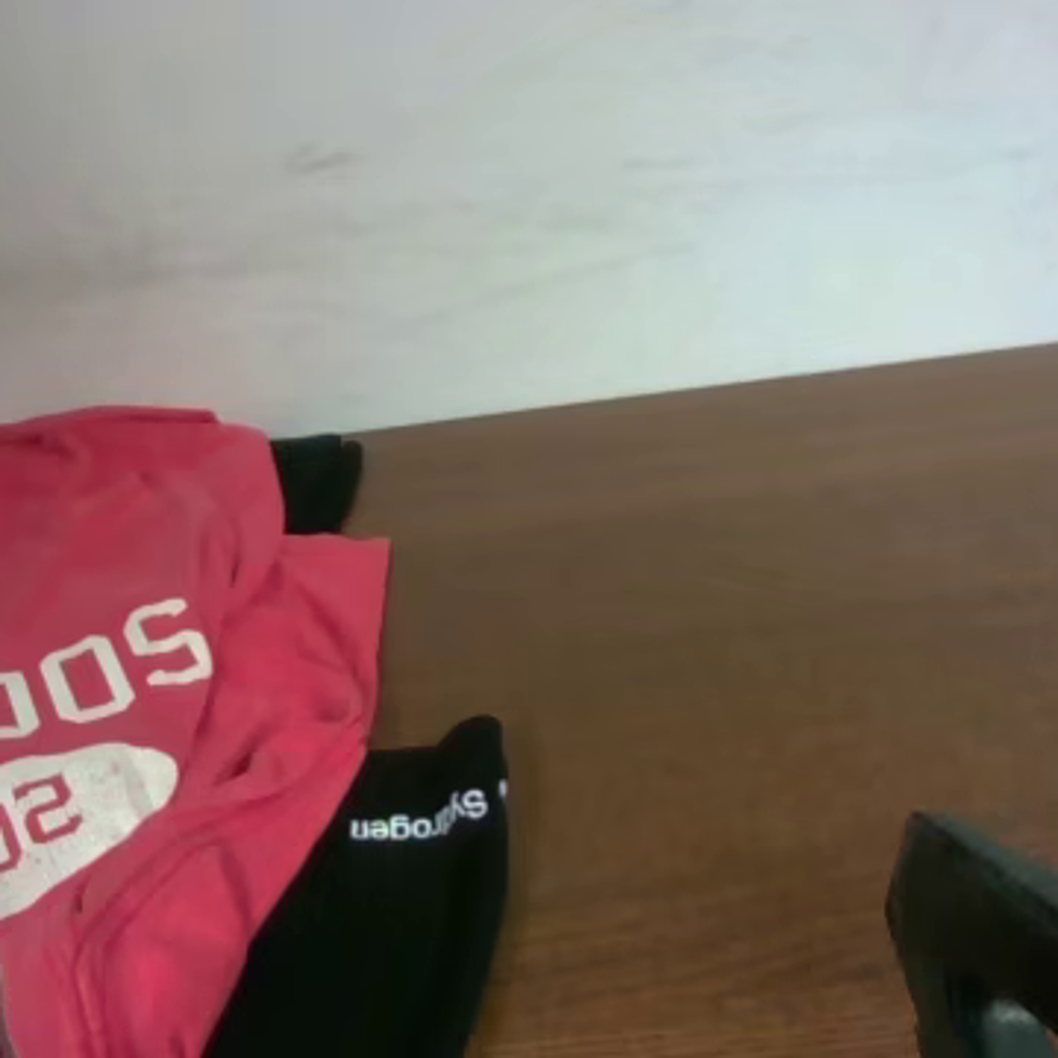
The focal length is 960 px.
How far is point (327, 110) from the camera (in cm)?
53.1
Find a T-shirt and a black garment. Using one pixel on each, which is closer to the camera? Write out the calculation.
T-shirt: pixel (92, 671), depth ≈ 37.8 cm
Black garment: pixel (371, 950), depth ≈ 27.3 cm
Depths: 27.3 < 37.8
Answer: black garment
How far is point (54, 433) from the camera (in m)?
0.584
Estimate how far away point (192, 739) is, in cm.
34.6
